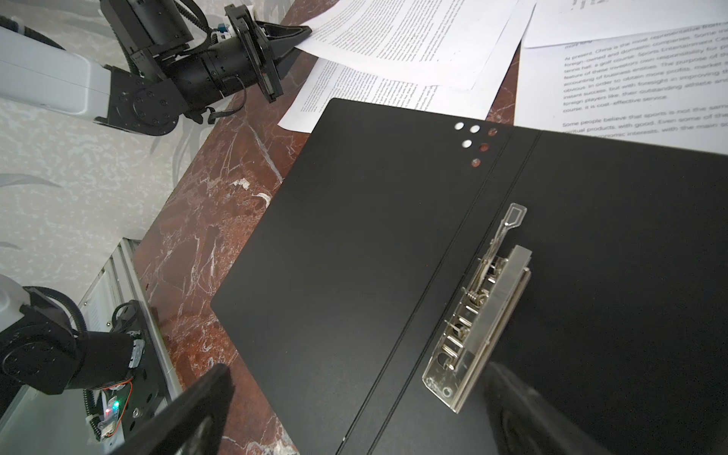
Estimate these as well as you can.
Q1. distance left right from fingers to the sheet at column 643, row 87?
A1. right by 20.4 centimeters

Q2. Which vertical way does the arm shift, in its camera's picture, to aim straight at the sheet at column 643, row 87?
A2. up

Q3. How far would the fingers have to move in a straight line to touch the metal clip at column 491, row 294?
A3. 10.6 centimeters

